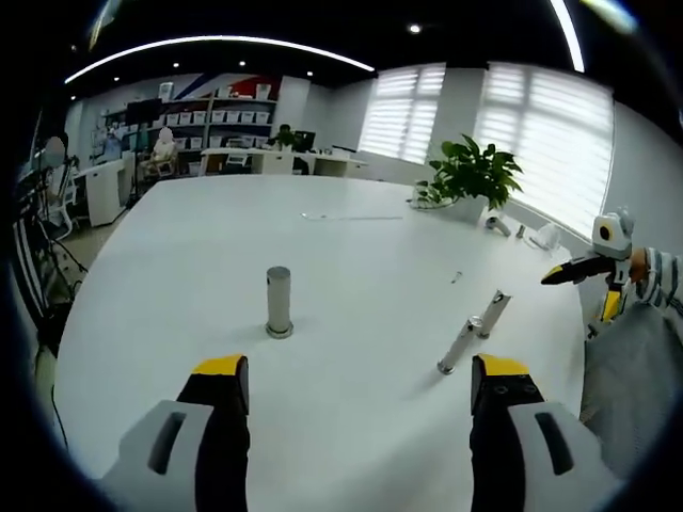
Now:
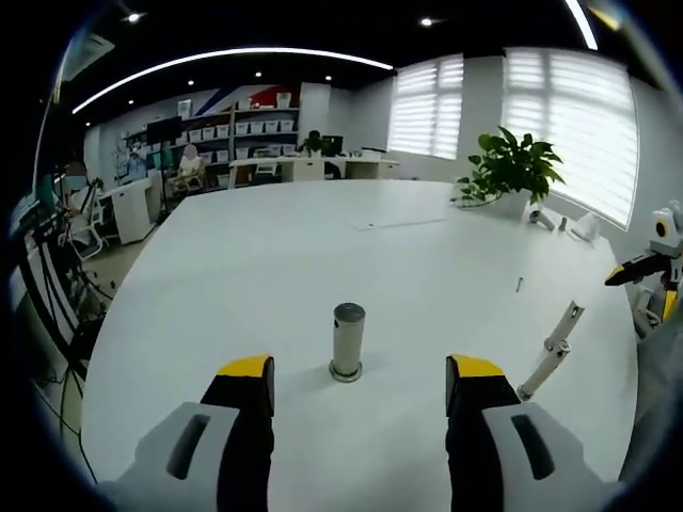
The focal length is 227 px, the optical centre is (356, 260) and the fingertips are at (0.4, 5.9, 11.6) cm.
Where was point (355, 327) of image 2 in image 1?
[283, 284]
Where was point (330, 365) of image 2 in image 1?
[266, 323]
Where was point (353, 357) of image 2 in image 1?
[284, 316]
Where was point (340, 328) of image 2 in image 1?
[271, 285]
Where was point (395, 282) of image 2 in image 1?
[337, 266]
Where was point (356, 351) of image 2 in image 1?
[286, 310]
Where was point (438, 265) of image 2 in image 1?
[382, 255]
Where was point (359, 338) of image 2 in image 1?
[287, 296]
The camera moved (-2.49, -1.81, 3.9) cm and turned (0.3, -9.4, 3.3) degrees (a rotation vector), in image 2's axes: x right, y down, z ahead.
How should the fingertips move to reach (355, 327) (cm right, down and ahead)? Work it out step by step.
Match in image 1: (283, 284)
Lens distortion: small
Corrected for the turn = (283, 284) rotated by (-0.3, 9.4, -3.3) degrees = (324, 287)
Parallax in y = 287 - 327 = -40 px
Pixels from centre = 287 - 260 = 27 px
Depth = (focal length × move down - pixels from centre × move ahead) / parallax = (227 × (-1.81) - 27 × 3.9) / (-40) = (-410.87 - 105.3) / (-40) = -516.17 / (-40) = 12.9 cm
Right of the camera = (x - centre x) × depth / focal length = (355 - 356) × 12.9 / 227 = -0.1 cm
Down from the camera = (y - centre y) × depth / focal length = (327 - 260) × 12.9 / 227 = 3.8 cm
From the fingertips = (right, down, depth) - fingertips = (-0.1, 3.8, 12.9) - (0.4, 5.9, 11.6) = (-0.5, -2.1, 1.3) cm
Between the fingers? no
